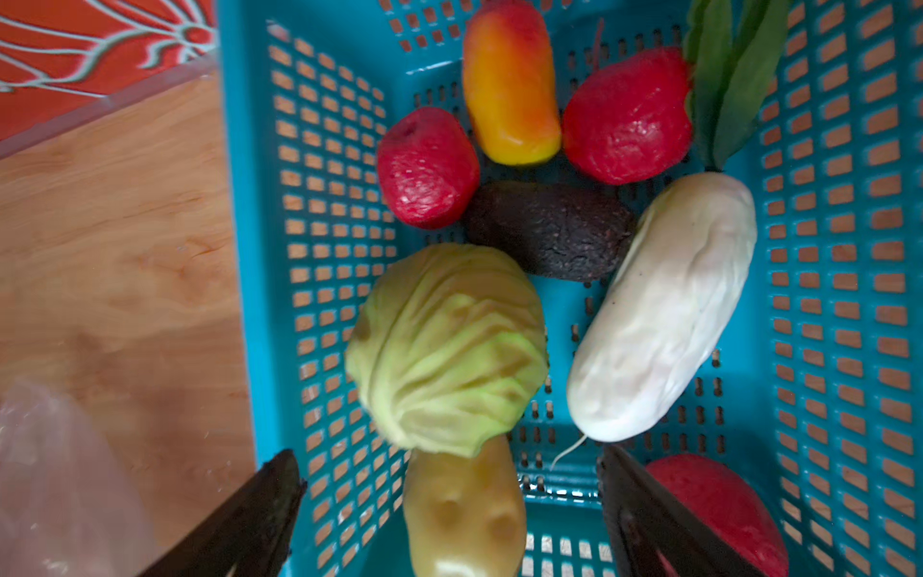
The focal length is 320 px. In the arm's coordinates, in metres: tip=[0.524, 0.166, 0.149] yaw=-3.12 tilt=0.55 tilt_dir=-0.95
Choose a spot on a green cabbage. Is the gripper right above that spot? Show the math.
Green cabbage: at (447, 357)
Where the gripper would land: (474, 414)
Offset right in the picture ≈ -0.010 m
Offset up in the picture ≈ 0.020 m
Picture right, in the arm's axes = (cos(yaw), sin(yaw)) = (cos(-3.12), sin(-3.12)) = (-1.000, -0.022)
Picture up, in the arm's axes = (-sin(yaw), cos(yaw)) = (0.022, -1.000)
Move = offset right · picture right + offset up · picture up = -0.010 · (-1.000, -0.022) + 0.020 · (0.022, -1.000) = (0.010, -0.020) m
Target = tip + move = (0.524, 0.166) + (0.010, -0.020) = (0.534, 0.146) m
Length of the move = √(0.010² + (-0.020)²) = 0.022 m
Lined up (within 0.02 m)? 0.022 ≥ 0.02, so no
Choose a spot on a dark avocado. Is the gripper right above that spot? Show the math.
Dark avocado: at (562, 229)
Where the gripper would land: (474, 414)
Offset right in the picture ≈ 0.034 m
Offset up in the picture ≈ 0.070 m
Picture right, in the arm's axes = (cos(yaw), sin(yaw)) = (cos(-3.12), sin(-3.12)) = (-1.000, -0.022)
Picture up, in the arm's axes = (-sin(yaw), cos(yaw)) = (0.022, -1.000)
Move = offset right · picture right + offset up · picture up = 0.034 · (-1.000, -0.022) + 0.070 · (0.022, -1.000) = (-0.032, -0.071) m
Target = tip + move = (0.524, 0.166) + (-0.032, -0.071) = (0.492, 0.095) m
Length of the move = √((-0.032)² + (-0.071)²) = 0.078 m
Lined up (within 0.02 m)? 0.078 ≥ 0.02, so no
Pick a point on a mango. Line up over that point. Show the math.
Mango: at (507, 65)
Where the gripper would land: (474, 414)
Offset right in the picture ≈ 0.008 m
Offset up in the picture ≈ 0.147 m
Picture right, in the arm's axes = (cos(yaw), sin(yaw)) = (cos(-3.12), sin(-3.12)) = (-1.000, -0.022)
Picture up, in the arm's axes = (-sin(yaw), cos(yaw)) = (0.022, -1.000)
Move = offset right · picture right + offset up · picture up = 0.008 · (-1.000, -0.022) + 0.147 · (0.022, -1.000) = (-0.005, -0.147) m
Target = tip + move = (0.524, 0.166) + (-0.005, -0.147) = (0.519, 0.019) m
Length of the move = √((-0.005)² + (-0.147)²) = 0.147 m
Already lined up (within 0.02 m)? 0.147 ≥ 0.02, so no
